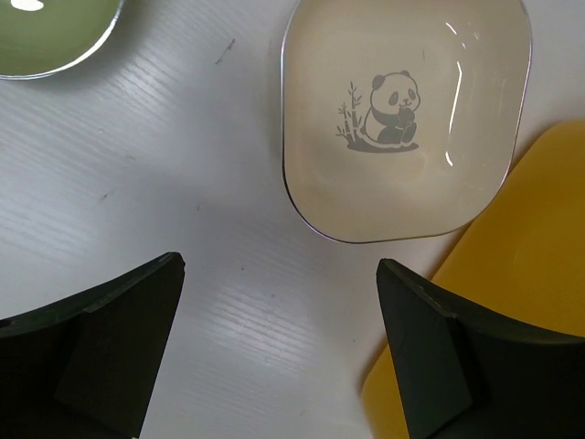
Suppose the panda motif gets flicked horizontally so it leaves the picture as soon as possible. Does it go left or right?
Right
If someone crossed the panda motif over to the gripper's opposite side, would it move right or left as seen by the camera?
Left
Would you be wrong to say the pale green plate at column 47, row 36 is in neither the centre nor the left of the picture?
Yes
